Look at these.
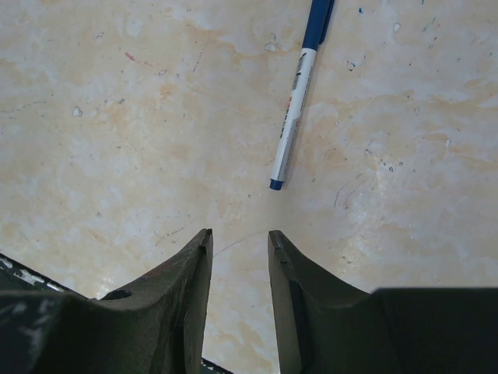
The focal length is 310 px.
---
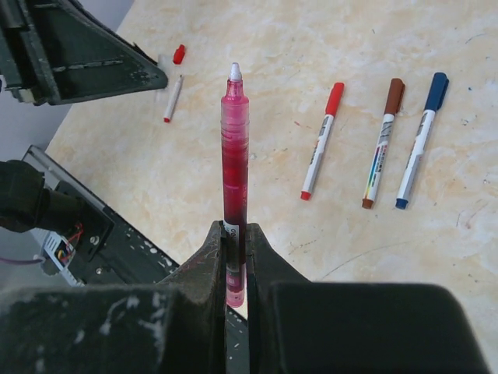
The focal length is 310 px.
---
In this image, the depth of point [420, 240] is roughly 0.266 metres.
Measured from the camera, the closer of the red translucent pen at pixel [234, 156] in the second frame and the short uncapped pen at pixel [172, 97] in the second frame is the red translucent pen.
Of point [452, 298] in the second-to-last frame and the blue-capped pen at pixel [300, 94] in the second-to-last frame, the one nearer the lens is point [452, 298] in the second-to-last frame.
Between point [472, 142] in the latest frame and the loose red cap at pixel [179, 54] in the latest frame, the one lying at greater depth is the loose red cap at pixel [179, 54] in the latest frame.
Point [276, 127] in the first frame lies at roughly 0.226 metres from the camera.
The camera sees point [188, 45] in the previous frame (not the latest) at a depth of 0.228 metres.
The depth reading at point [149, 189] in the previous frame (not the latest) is 0.256 metres.
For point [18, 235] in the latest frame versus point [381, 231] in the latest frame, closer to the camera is point [381, 231] in the latest frame.
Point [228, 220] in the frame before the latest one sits 0.246 metres from the camera.
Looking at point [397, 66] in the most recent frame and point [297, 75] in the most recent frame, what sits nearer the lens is point [397, 66] in the most recent frame.
